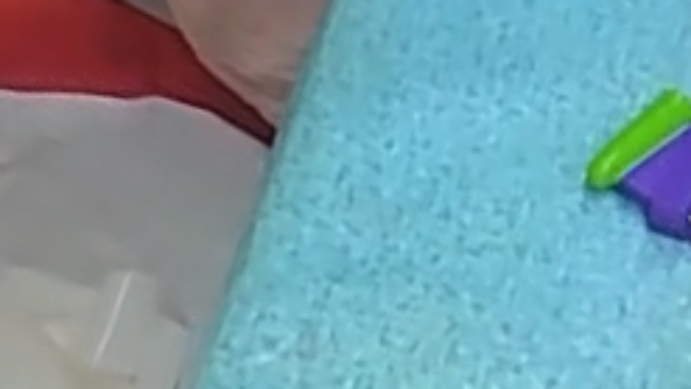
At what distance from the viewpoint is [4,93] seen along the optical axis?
92.3cm

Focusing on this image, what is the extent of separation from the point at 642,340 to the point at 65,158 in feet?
2.074

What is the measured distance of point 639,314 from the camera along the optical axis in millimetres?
375

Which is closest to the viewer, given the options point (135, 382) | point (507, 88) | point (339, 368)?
point (339, 368)

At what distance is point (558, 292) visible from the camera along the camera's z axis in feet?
1.249

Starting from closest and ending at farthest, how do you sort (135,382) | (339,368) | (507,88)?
1. (339,368)
2. (507,88)
3. (135,382)

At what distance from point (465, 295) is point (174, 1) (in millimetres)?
471

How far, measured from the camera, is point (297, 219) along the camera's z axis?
0.399 metres

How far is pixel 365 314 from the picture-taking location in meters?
0.377

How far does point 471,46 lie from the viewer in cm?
44.5

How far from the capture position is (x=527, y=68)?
437 mm

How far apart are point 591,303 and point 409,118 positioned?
7.9 cm

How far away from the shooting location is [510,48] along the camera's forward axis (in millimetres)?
444

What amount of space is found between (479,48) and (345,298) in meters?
0.100

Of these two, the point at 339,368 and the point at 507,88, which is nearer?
the point at 339,368

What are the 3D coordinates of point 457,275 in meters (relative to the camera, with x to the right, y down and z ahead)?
(0.028, 0.020, 0.386)

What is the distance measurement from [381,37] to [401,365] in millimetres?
121

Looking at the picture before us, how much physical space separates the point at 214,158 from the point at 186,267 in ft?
0.222

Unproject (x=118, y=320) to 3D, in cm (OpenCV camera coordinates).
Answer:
(-13.4, 7.4, 94.5)

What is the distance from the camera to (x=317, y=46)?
1.457ft

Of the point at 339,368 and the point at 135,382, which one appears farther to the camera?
the point at 135,382

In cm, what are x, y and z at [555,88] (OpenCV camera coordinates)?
(5.9, -3.0, 43.1)
